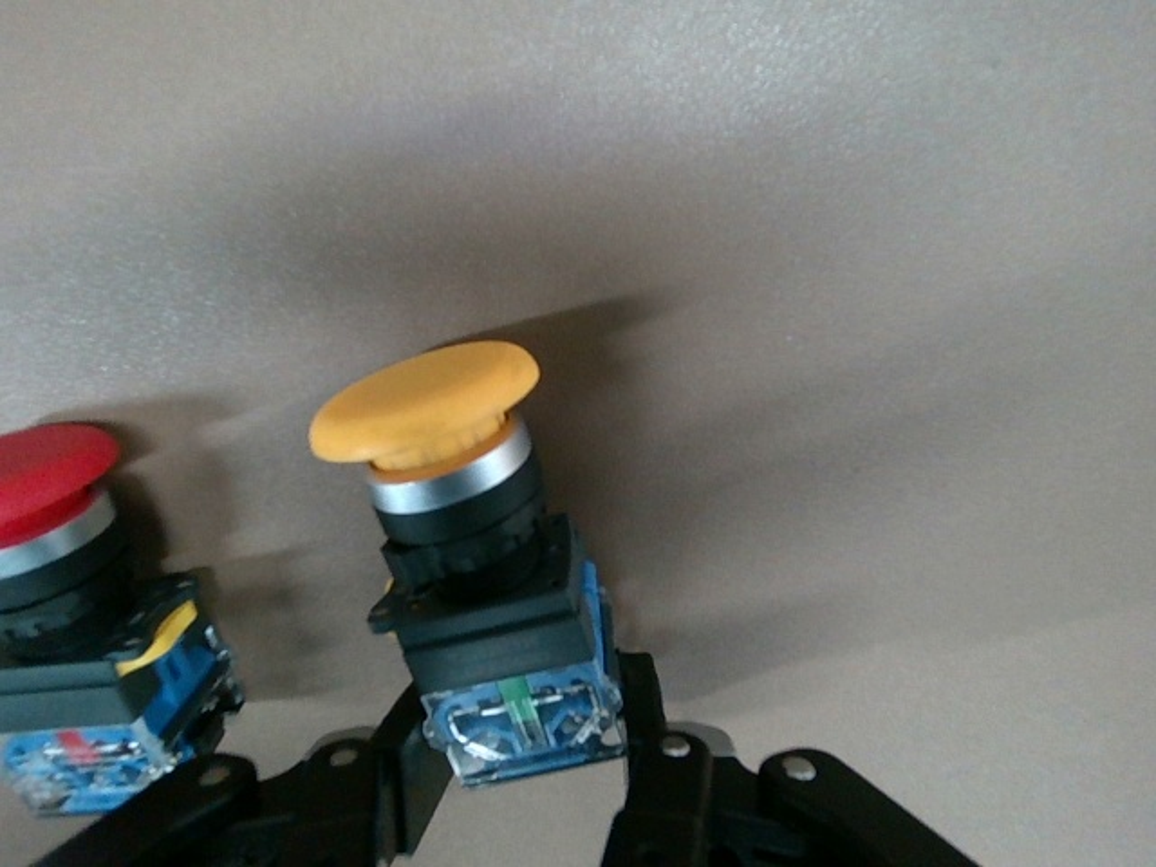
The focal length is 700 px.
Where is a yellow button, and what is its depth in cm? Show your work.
Position in the image: (423, 410)
Endpoints: (311, 448), (537, 373)
Apparent size = √((537 - 311)² + (448 - 373)²) = 238 px
True size ≈ 4.0 cm
Depth = focal length · true size / apparent size = 700 · 4.0 / 238 = 11.8 cm
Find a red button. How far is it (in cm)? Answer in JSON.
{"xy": [49, 461], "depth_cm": 13.0}
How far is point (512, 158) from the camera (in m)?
0.12
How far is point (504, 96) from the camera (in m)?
0.12
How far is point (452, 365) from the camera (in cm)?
12.5
